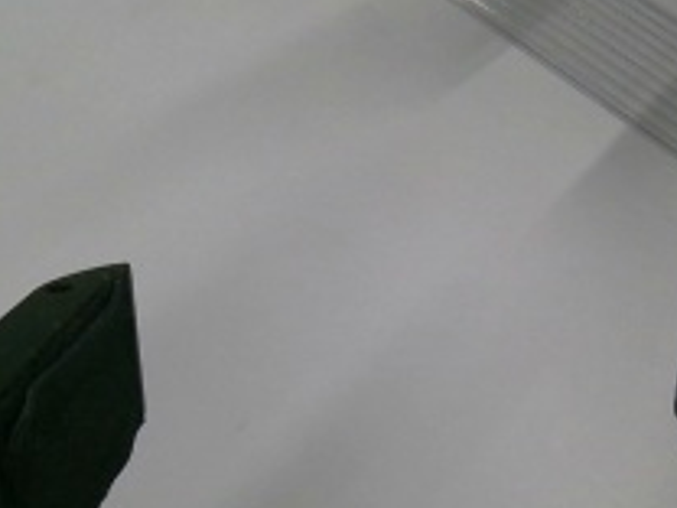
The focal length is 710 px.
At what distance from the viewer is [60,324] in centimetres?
8.0

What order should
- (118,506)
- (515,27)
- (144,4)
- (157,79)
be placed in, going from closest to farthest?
(118,506) < (157,79) < (144,4) < (515,27)

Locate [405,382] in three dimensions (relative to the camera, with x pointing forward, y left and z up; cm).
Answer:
(23.2, -2.2, -4.3)

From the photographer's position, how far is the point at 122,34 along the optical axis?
30.4cm

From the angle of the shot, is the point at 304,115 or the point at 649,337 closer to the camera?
the point at 649,337

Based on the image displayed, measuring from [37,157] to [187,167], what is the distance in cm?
5.2

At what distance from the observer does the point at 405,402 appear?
22.8cm

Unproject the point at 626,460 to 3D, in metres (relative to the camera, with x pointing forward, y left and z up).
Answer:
(0.228, -0.097, -0.069)

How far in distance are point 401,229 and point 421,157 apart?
0.127 feet

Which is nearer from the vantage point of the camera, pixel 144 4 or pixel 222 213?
pixel 222 213

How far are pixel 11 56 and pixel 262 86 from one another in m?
0.097

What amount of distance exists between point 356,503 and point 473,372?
6.2cm

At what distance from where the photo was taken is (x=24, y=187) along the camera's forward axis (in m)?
0.253

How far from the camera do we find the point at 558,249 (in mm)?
276

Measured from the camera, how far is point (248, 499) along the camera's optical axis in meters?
0.202

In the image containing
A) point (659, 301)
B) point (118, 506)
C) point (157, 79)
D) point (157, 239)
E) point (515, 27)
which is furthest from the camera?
point (515, 27)

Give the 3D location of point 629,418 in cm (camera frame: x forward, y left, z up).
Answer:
(23.7, -10.1, -5.7)

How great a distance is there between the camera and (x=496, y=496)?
214 mm

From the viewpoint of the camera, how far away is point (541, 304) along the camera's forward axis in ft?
0.851

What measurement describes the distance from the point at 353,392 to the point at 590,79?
20.4 centimetres

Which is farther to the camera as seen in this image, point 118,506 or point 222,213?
point 222,213

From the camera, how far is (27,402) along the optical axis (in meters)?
0.071

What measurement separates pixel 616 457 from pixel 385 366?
0.273 ft
